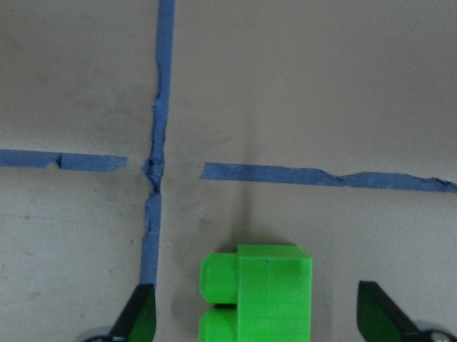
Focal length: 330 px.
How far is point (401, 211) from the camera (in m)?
0.206
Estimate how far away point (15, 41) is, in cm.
20.0
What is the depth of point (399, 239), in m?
0.205
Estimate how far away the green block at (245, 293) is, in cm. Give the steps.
Physical size ≈ 5.7 cm
Edges: (201, 293), (310, 293)
Size in the image = 310 − 201 = 109 px
Depth = focal length × physical size ÷ size in the image = 330 × 5.7 ÷ 109 = 17.3 cm
